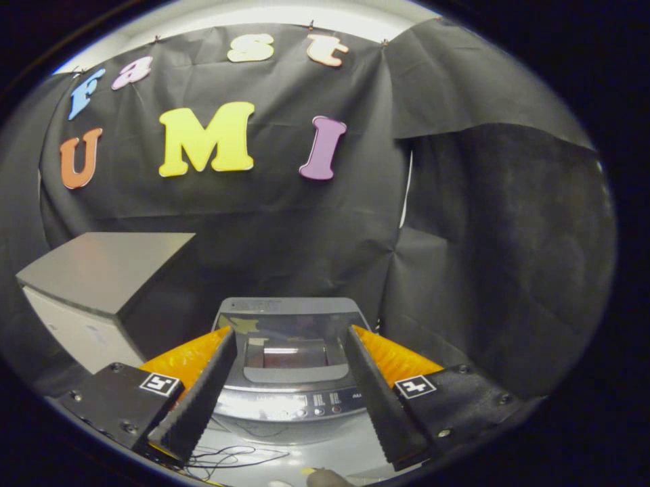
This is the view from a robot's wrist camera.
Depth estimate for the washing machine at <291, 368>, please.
0.352 m.
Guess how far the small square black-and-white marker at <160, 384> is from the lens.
0.050 m.
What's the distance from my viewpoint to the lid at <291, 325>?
0.478 m.
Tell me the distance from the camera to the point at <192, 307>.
0.385 m.
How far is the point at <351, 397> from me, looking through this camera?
0.293 m.
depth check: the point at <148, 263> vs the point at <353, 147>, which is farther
The point at <353, 147>.
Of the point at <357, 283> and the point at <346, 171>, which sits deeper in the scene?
The point at <357, 283>.
